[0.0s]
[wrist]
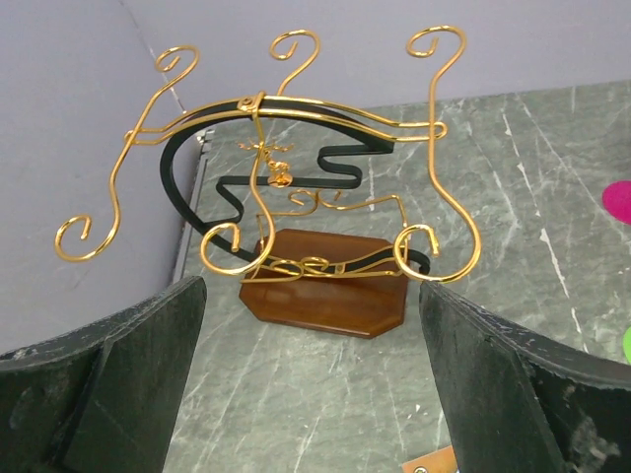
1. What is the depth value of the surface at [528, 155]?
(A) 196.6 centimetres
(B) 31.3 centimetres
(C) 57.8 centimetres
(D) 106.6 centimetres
C
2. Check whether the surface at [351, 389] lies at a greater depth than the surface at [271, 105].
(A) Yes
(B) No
A
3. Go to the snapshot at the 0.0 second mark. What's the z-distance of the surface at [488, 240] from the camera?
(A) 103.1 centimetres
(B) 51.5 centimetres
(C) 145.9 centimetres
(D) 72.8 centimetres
B
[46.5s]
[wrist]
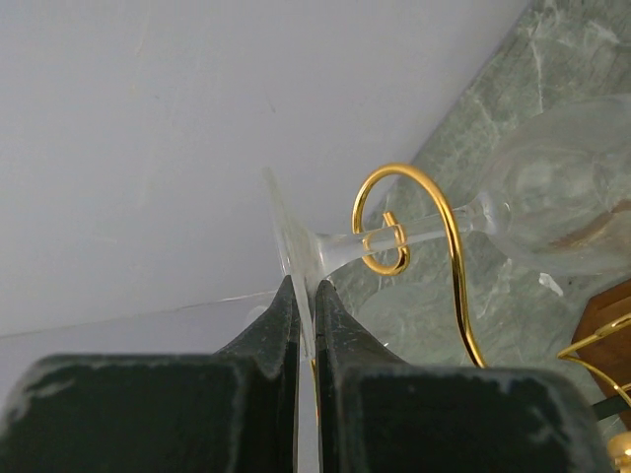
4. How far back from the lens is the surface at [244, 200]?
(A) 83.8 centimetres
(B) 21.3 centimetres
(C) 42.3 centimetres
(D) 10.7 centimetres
C
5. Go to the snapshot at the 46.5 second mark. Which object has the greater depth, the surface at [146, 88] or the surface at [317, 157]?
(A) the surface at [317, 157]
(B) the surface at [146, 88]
A
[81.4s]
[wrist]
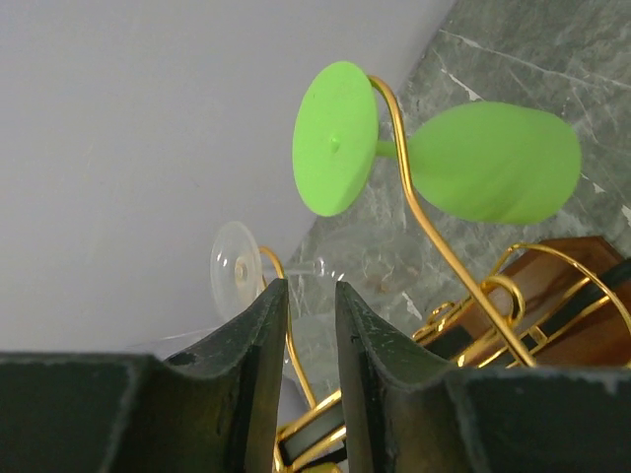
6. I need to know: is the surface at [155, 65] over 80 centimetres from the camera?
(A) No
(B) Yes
A
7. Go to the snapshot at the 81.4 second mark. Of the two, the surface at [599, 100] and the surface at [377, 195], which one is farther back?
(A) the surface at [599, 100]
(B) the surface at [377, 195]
B
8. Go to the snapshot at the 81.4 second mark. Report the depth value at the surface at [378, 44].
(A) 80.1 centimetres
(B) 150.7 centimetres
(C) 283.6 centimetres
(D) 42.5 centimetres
D
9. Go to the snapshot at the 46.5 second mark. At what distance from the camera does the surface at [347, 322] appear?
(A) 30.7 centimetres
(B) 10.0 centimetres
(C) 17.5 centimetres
B
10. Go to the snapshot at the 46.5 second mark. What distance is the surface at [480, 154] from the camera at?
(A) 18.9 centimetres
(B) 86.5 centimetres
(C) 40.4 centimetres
C
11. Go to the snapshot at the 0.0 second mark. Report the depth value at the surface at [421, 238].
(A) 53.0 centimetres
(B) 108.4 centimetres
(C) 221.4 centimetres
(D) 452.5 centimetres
A
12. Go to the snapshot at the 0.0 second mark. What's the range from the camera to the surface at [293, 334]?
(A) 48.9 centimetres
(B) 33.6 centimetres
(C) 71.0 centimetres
A
